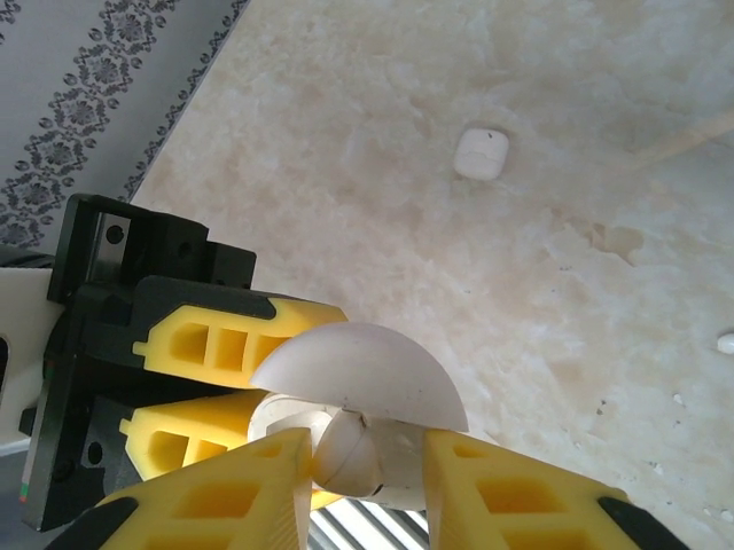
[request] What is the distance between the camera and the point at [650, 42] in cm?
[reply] 37.9
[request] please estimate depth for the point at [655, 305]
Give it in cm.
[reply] 35.0
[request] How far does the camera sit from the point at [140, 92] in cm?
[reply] 59.5
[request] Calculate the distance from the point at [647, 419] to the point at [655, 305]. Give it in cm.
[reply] 8.8
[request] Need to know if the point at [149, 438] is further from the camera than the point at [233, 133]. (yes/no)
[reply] no
